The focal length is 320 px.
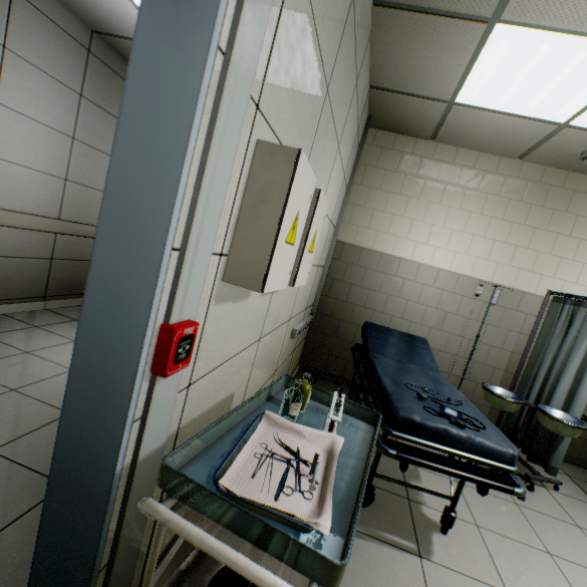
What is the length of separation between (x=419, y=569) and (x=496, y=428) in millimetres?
924

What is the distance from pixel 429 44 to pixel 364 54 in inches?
18.9

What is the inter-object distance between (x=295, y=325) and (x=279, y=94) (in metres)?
2.23

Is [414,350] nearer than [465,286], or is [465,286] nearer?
[414,350]

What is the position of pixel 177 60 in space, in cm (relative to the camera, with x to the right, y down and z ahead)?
(-27, -54, 77)

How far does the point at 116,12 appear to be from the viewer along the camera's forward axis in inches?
128

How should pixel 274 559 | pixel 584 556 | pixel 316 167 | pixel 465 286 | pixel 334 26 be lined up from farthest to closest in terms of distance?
pixel 465 286
pixel 584 556
pixel 316 167
pixel 334 26
pixel 274 559

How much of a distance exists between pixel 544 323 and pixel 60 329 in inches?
212

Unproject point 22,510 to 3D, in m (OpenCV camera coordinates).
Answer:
(-1.29, 1.04, 1.55)

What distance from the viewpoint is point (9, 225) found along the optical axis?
348 cm

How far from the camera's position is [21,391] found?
2424mm

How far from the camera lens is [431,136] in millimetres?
3828

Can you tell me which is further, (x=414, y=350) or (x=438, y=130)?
(x=438, y=130)

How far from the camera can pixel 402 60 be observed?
267 centimetres

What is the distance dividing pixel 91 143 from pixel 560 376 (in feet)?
19.4

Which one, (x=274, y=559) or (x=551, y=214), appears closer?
(x=274, y=559)

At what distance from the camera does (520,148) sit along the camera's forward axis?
3446 mm

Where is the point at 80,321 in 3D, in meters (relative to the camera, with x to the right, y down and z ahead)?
(-0.57, 0.08, 0.88)

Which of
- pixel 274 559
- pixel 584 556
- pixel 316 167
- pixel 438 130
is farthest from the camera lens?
pixel 438 130

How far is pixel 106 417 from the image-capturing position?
878 mm

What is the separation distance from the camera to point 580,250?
11.9 ft

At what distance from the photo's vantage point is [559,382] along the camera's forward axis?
3065 mm

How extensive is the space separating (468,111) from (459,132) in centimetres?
45
